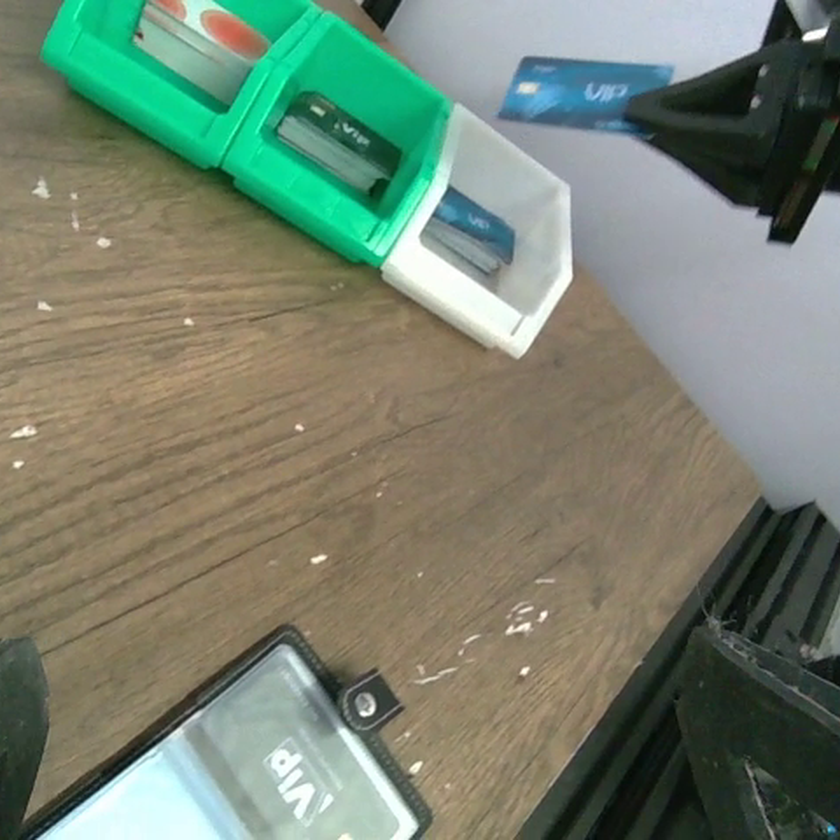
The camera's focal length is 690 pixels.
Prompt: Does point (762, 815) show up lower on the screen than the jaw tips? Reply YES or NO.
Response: YES.

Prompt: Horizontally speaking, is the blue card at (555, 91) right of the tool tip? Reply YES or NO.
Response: YES.

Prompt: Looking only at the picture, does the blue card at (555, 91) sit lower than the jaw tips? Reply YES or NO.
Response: NO.

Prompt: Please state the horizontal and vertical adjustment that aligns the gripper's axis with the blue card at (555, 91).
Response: 11.1 centimetres right, 8.1 centimetres up.

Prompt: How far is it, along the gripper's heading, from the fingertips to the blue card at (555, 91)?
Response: Approx. 35.8 centimetres.

